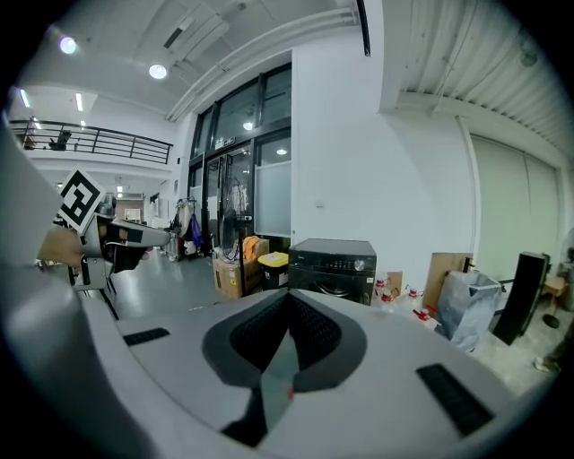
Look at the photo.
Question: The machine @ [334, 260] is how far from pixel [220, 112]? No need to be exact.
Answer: Roughly 488 centimeters in a straight line.

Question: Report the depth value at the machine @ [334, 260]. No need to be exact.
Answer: Estimated at 82 centimeters.

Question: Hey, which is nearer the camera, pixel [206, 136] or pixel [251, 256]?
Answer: Pixel [251, 256].

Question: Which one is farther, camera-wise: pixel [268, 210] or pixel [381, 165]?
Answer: Pixel [268, 210].

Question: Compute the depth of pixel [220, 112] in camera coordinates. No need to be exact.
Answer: It's about 313 centimeters away.

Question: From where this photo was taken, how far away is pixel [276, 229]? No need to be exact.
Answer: 233 centimeters or so.

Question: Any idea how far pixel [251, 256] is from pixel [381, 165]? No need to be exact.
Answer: Straight line: 198 centimeters.

